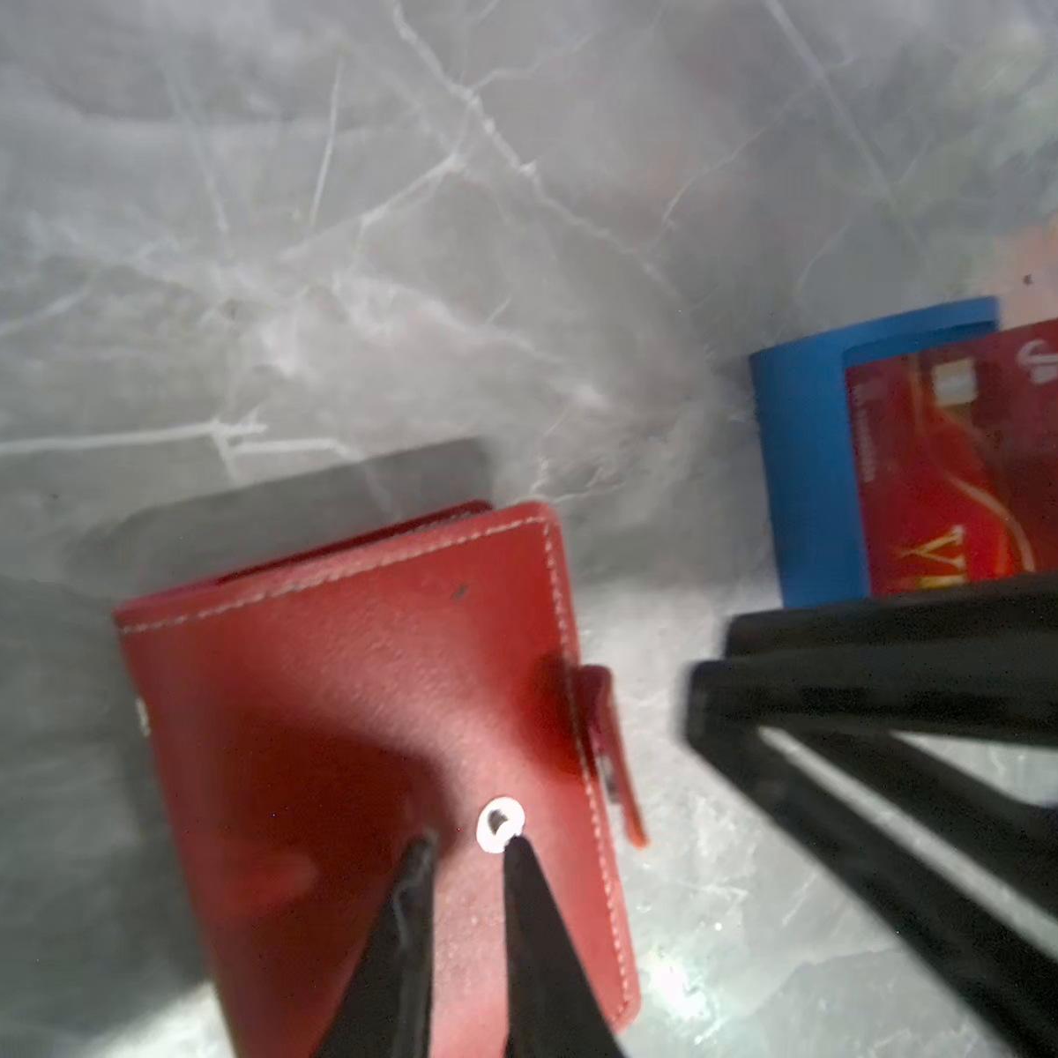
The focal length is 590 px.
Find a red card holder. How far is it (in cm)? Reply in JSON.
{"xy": [356, 681], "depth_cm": 9.6}
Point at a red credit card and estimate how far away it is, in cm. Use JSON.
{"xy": [973, 416], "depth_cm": 15.9}
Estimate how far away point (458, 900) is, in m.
0.10
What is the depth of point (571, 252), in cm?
14.5
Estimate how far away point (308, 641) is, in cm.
9.3
